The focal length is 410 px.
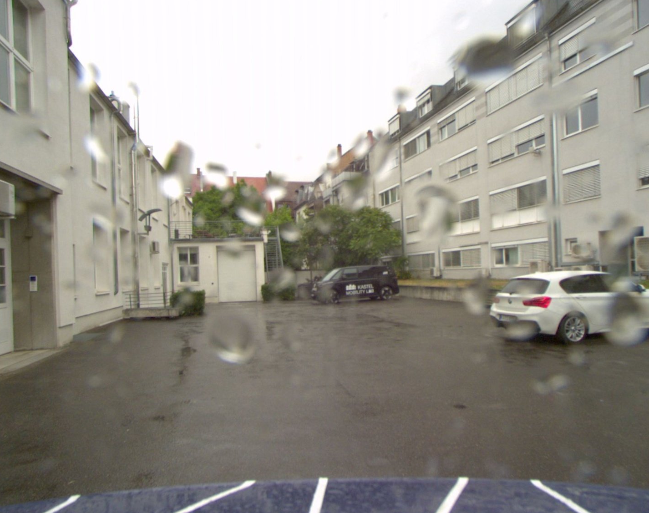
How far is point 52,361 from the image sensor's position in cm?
836

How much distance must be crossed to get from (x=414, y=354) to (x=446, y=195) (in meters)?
22.8

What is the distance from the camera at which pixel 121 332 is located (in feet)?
41.2

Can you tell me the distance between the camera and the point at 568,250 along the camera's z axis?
19536 millimetres

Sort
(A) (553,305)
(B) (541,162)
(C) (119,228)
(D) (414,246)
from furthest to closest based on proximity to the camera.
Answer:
(D) (414,246) → (B) (541,162) → (C) (119,228) → (A) (553,305)

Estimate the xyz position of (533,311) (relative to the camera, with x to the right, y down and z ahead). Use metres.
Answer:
(4.11, 1.08, 8.09)

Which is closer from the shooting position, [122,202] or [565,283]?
[565,283]

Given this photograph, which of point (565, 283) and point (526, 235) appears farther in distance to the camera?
point (526, 235)

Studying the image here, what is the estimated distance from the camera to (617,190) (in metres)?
17.1

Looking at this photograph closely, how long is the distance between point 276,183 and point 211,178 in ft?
37.2

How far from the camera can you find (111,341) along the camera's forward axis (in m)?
11.0

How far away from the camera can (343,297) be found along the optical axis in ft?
69.7

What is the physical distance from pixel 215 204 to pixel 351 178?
22.0m

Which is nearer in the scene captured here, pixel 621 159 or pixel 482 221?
pixel 621 159

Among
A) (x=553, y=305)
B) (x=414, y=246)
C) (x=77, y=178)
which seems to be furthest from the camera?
(x=414, y=246)

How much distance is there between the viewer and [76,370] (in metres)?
7.58

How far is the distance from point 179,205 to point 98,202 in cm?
1747

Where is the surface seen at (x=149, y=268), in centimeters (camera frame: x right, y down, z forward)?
(-828, 60, 1976)

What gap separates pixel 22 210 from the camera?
8.79 meters

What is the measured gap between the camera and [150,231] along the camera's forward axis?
1784cm

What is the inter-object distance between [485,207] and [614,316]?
1779cm

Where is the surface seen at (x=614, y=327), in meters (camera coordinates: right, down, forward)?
(5.78, 1.42, 8.19)

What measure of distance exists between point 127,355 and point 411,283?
1942 centimetres
